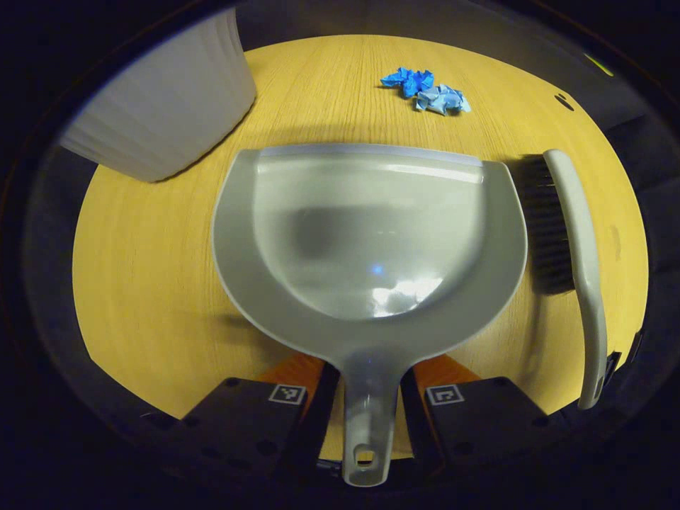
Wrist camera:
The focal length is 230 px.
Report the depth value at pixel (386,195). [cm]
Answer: 15.3 cm.
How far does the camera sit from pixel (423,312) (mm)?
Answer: 137 mm.
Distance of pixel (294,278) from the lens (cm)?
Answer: 15.1 cm.
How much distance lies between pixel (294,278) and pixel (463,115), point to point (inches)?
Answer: 9.3 in.
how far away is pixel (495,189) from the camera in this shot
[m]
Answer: 0.136 m.
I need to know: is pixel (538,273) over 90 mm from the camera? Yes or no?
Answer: Yes.
